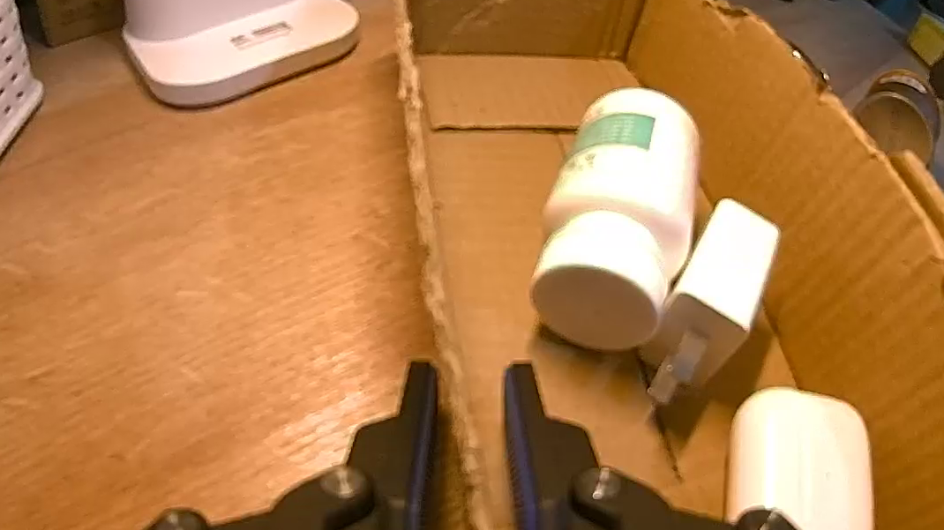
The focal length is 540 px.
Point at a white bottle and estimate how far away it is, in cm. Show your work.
Location: (622, 199)
Opposite edges: (546, 205), (691, 232)
Size in the image = sqrt((691 - 546)^2 + (232 - 205)^2) = 147 px
Physical size ≈ 3.9 cm
Distance from the camera = focal length * physical size / size in the image = 540 * 3.9 / 147 = 14.3 cm
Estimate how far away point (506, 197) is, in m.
0.182
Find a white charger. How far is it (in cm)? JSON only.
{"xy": [710, 310], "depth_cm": 11.9}
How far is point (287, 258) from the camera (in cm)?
15.6
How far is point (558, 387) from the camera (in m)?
0.140
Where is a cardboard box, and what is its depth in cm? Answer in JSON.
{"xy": [519, 24], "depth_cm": 22.9}
